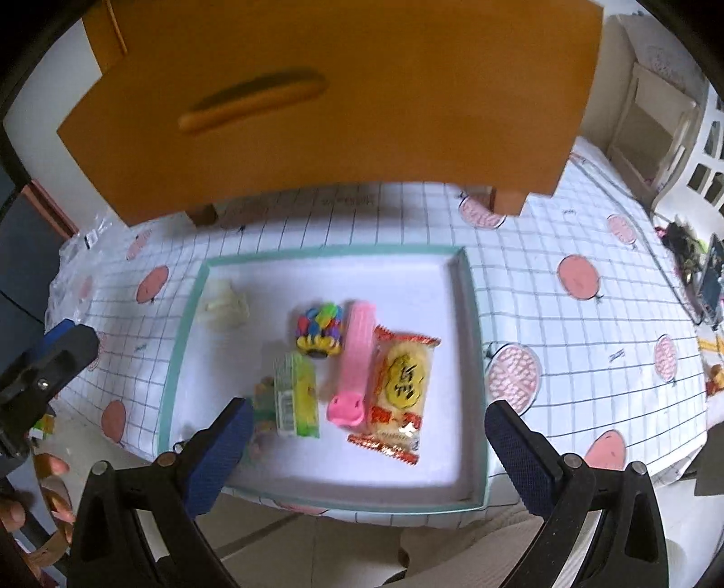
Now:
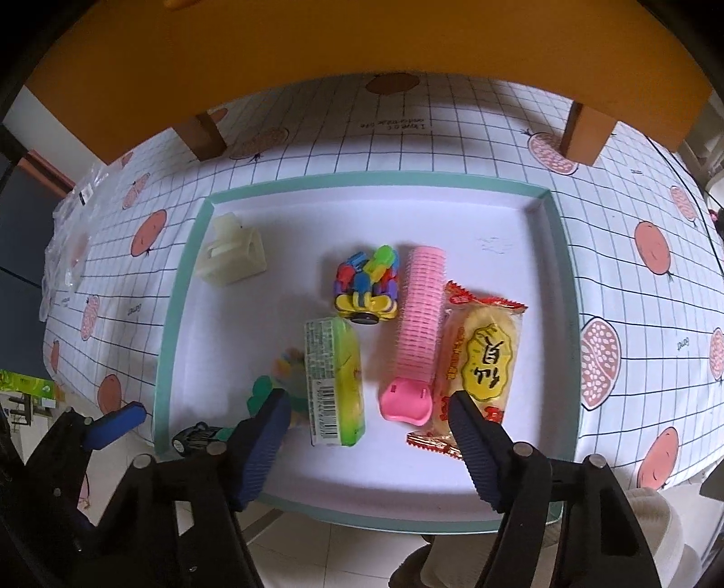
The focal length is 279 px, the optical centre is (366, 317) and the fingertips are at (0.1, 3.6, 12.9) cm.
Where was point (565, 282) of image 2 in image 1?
[473, 320]
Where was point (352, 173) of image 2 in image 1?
[314, 247]
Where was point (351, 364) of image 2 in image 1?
[306, 383]
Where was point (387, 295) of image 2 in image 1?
[331, 336]
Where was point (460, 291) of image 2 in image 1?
[385, 331]
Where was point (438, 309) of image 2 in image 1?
[369, 345]
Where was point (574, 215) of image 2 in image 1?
[494, 262]
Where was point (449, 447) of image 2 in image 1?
[381, 445]
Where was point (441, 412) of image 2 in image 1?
[371, 418]
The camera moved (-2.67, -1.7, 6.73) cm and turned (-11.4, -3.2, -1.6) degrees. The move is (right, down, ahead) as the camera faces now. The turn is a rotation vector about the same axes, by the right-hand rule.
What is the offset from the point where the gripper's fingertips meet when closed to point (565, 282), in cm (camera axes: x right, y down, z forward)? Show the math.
Same point in image 1: (473, 320)
Lens distortion: too large to triangulate
Depth ≈ 15.0 cm
Right of the camera ≈ 13.2 cm
Down from the camera ≈ -2.4 cm
From the fingertips = (right, down, depth) - fingertips = (13.2, -2.4, 15.0) - (0.1, 3.6, 12.9) = (13.1, -6.0, 2.1) cm
Is that point where the fingertips would close? no
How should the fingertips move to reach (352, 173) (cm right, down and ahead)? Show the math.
Same point in image 1: (314, 247)
Lens distortion: too large to triangulate
Depth ≈ 18.4 cm
Right of the camera ≈ -1.0 cm
Down from the camera ≈ -10.6 cm
From the fingertips = (right, down, depth) - fingertips = (-1.0, -10.6, 18.4) - (0.1, 3.6, 12.9) = (-1.1, -14.2, 5.5) cm
Is that point where the fingertips would close? no
